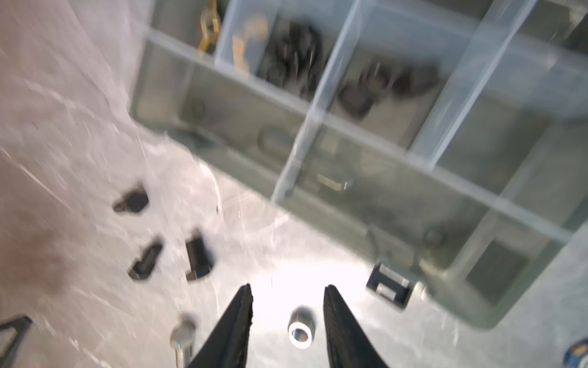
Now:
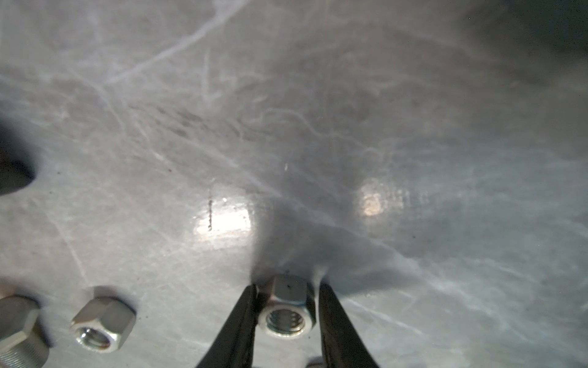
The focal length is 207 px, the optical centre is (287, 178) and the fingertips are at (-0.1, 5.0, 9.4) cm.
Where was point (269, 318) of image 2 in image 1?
[294, 333]
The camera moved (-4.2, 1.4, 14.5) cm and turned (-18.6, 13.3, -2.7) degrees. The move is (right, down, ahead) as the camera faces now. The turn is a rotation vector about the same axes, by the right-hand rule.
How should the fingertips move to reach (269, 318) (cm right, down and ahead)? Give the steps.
Same point in image 1: (294, 333)
Lens distortion: small, but non-square pixels can throw off triangulation
Estimated depth ≈ 9.0 cm
Right of the camera ≈ -0.8 cm
Down from the camera ≈ 5.7 cm
Offset = (right, down, depth) − fingertips = (-0.8, 5.7, 9.0) − (-0.1, 5.0, 9.4) = (-0.7, 0.7, -0.4) cm
Between the fingers? yes
